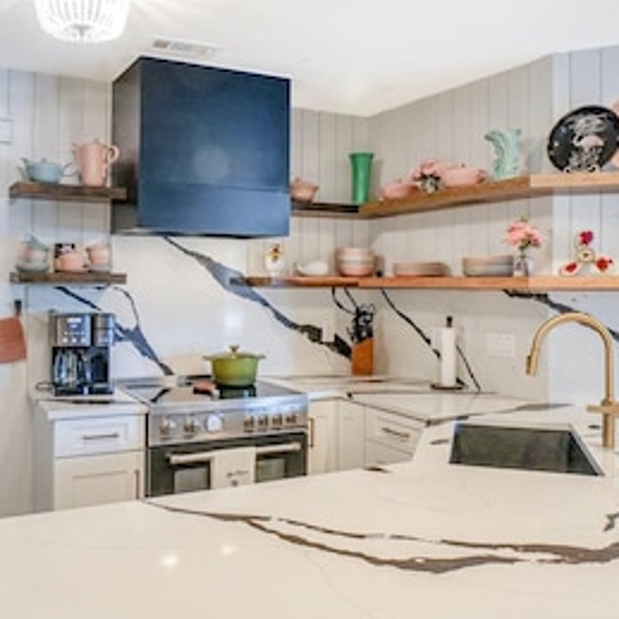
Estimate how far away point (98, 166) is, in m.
2.992
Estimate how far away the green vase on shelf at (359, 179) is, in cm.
373.8
